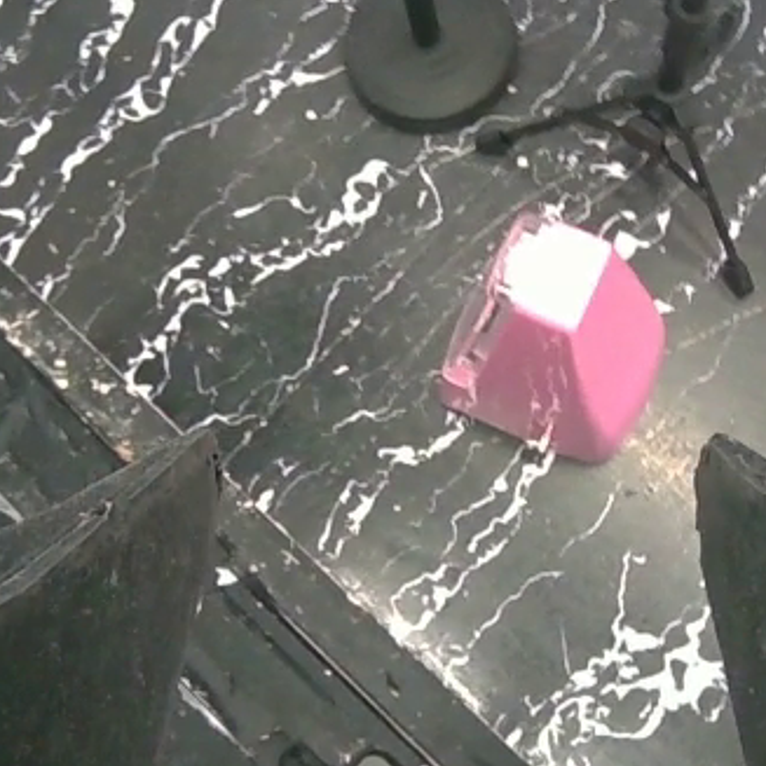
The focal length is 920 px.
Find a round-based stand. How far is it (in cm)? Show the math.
Pixel: (439, 87)
Edge pixels: (345, 50), (516, 50)
Size in the image = 516 - 345 = 171 px
Physical size ≈ 10.7 cm
Distance = focal length * physical size / size in the image = 920 * 10.7 / 171 = 57.6 cm
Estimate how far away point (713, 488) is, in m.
0.137
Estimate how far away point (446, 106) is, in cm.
55.8
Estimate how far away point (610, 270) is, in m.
0.352
